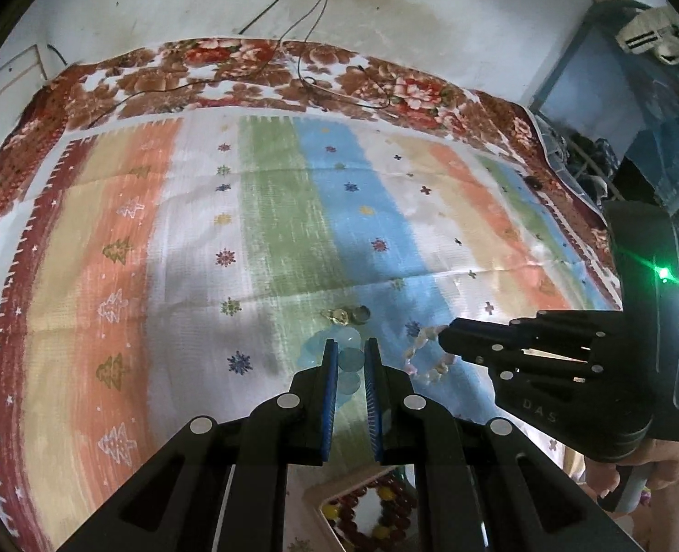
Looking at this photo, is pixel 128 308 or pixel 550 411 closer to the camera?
pixel 550 411

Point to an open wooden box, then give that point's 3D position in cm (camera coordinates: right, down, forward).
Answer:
(367, 510), at (2.2, 20.3, 18.0)

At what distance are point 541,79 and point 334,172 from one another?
1.372 meters

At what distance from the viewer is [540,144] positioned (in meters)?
0.921

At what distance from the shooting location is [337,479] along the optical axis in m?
0.197

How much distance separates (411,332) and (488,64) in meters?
1.233

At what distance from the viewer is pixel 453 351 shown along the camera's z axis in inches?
6.82

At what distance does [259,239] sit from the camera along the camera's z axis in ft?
1.039

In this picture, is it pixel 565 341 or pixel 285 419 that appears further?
pixel 565 341

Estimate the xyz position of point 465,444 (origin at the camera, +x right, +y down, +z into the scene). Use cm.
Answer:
(3.5, 4.7, 6.3)

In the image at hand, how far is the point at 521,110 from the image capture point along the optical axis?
909mm

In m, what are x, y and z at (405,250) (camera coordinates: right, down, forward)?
(0.089, -0.034, 0.371)

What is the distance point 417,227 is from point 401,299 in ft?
0.441

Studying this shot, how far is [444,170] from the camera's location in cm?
56.0

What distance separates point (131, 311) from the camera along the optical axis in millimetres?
222

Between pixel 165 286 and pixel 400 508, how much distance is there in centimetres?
31.2

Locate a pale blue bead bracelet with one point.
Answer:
(348, 360)

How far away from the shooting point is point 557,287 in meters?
0.445

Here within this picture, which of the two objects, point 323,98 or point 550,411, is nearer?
point 550,411
